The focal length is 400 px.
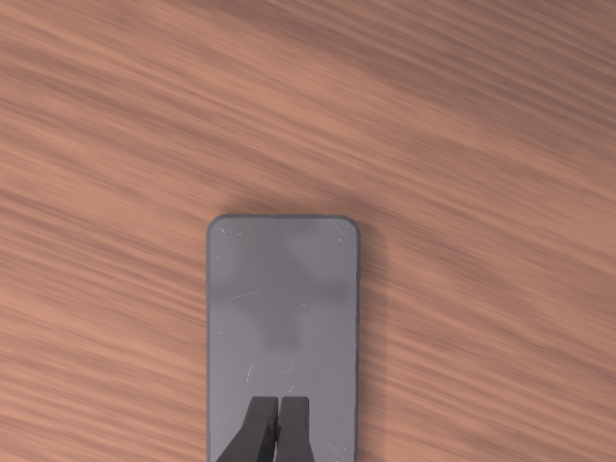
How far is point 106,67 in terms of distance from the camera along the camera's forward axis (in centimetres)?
17.6

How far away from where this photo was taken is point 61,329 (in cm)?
18.0

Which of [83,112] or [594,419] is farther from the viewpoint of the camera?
[594,419]

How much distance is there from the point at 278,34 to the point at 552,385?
210 millimetres

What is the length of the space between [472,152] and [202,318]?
0.146 metres

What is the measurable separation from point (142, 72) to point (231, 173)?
0.059m

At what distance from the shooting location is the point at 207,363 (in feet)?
0.582

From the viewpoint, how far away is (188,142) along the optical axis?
0.590 ft

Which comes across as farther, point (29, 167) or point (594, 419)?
point (594, 419)

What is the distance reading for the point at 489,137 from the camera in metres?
0.188

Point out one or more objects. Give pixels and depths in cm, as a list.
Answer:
- phone [284,324]: 17.8 cm

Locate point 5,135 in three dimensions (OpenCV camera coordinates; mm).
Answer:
(-132, -42, 175)

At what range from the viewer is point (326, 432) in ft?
0.593

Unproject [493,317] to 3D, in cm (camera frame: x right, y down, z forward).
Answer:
(8.9, 4.1, 19.2)

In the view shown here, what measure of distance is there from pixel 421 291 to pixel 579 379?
0.296ft

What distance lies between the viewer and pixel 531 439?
7.70 inches

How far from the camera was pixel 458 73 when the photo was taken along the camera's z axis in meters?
0.186
